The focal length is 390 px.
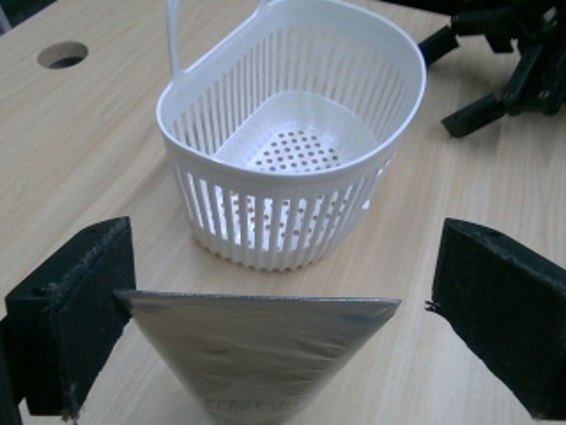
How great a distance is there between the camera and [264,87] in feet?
0.933

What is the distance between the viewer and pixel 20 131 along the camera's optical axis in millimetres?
302

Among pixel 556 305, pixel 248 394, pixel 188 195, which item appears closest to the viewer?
pixel 556 305

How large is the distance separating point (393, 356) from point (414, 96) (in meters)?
0.144

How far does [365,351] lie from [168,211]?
6.17 inches

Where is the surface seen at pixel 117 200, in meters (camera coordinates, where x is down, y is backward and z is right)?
(-0.008, -0.269, -0.120)

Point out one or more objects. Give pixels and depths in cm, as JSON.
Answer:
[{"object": "small grey pouch", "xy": [257, 349], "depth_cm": 7.9}]

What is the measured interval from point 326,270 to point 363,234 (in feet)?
0.129

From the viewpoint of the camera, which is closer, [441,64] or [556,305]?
[556,305]

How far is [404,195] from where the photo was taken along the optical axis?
29.2cm

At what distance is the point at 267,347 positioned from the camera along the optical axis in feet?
0.266

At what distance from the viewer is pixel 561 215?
292 mm

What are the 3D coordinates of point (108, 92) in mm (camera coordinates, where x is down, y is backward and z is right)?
(-110, -339, -160)

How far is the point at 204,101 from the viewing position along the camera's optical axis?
21.9 centimetres

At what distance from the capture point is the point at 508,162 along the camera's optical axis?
0.321 m

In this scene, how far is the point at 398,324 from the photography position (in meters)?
0.233

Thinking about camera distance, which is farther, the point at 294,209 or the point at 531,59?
the point at 531,59

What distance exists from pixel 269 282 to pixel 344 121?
5.50 inches
